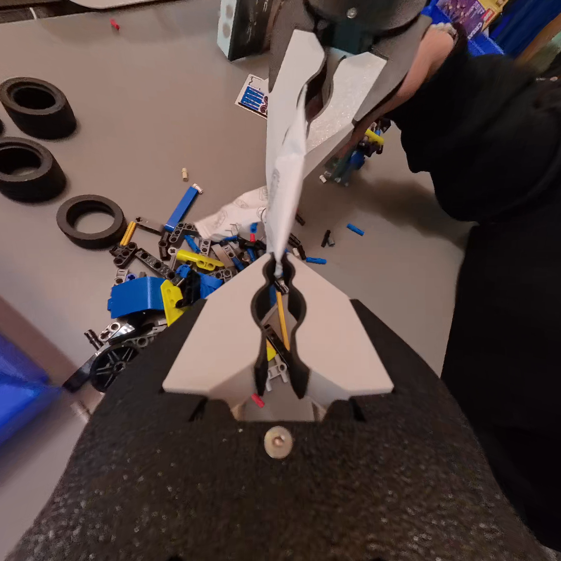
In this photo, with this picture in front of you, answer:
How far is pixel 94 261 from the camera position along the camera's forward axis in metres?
0.185

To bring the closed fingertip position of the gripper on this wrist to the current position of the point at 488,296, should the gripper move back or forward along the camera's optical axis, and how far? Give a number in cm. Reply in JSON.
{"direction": "forward", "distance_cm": 13.1}

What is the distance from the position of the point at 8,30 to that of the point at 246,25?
25.2 centimetres

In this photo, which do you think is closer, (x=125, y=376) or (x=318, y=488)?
(x=318, y=488)

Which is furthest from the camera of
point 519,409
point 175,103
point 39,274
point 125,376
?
point 175,103

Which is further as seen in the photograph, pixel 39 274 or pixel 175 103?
pixel 175 103

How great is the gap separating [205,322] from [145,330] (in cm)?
11.9

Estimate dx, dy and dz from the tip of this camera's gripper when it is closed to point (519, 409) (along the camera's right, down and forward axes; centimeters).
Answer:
(22.7, 13.7, 7.1)

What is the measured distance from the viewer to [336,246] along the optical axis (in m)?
0.284

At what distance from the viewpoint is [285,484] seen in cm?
4.4

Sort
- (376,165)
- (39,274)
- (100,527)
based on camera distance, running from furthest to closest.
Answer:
(376,165), (39,274), (100,527)

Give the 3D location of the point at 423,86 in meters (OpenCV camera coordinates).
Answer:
(0.132, -0.180, 0.217)

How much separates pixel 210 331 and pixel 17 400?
0.106 m

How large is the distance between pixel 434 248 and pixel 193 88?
39.4cm

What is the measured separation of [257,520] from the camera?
0.132ft

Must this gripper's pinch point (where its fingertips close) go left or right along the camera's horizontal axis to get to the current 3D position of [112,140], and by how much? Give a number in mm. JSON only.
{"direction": "left", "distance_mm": 162}

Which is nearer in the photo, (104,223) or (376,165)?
(104,223)

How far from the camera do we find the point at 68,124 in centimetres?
20.8

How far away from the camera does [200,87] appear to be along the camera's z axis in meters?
0.296

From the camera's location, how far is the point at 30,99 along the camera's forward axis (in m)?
0.202

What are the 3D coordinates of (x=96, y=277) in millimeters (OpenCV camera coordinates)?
(-142, -3, 182)

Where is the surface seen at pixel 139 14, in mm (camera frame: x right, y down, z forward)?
(-182, -343, 304)

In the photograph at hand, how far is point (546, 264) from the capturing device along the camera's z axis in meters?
0.244

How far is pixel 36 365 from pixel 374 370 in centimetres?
20.2

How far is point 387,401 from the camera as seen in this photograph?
0.062m

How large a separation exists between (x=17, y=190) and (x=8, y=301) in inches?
3.19

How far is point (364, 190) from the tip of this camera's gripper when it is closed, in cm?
25.5
